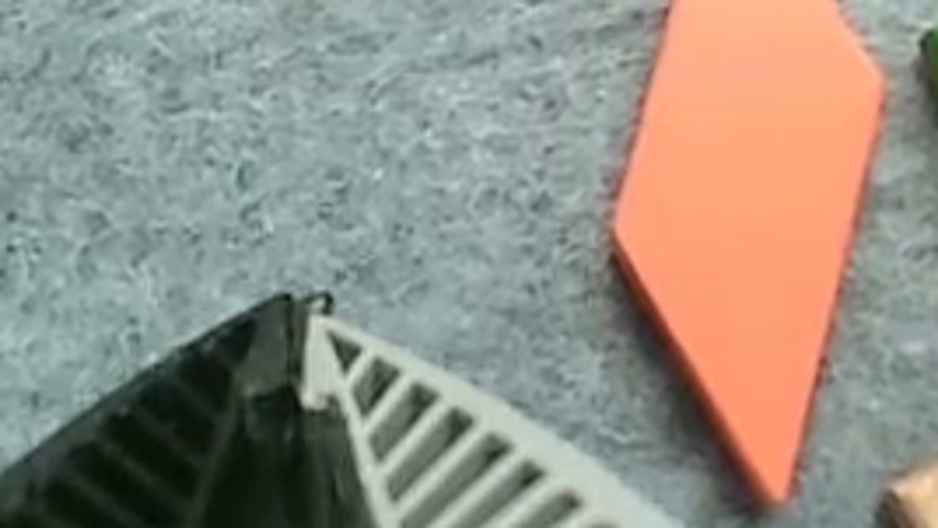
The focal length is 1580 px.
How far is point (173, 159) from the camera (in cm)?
19.1
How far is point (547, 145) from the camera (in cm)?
18.7
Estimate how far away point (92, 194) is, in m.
0.191
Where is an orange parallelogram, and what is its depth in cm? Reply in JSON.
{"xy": [747, 169], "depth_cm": 17.5}
